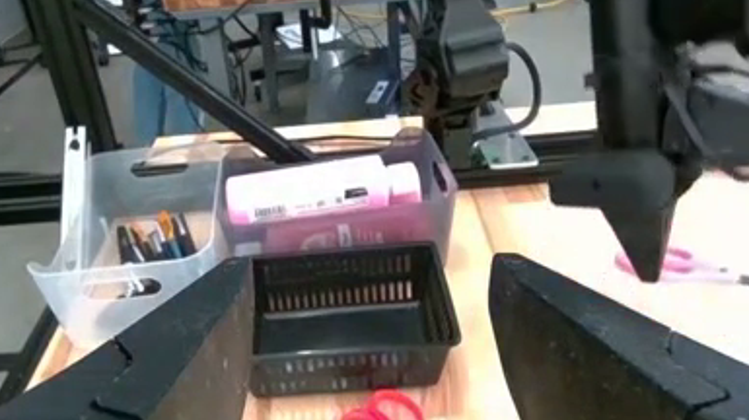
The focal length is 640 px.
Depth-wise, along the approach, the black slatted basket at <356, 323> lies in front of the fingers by 13.0 inches.
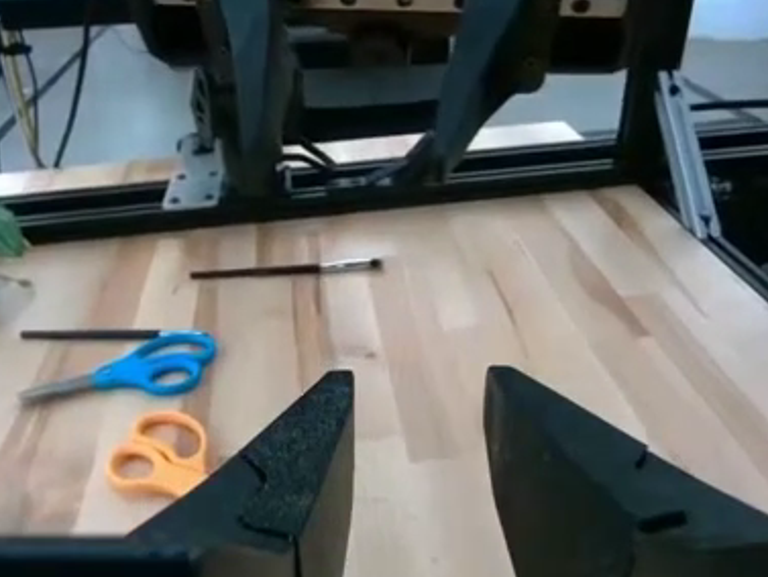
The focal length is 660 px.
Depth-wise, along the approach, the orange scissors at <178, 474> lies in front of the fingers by 7.7 inches.
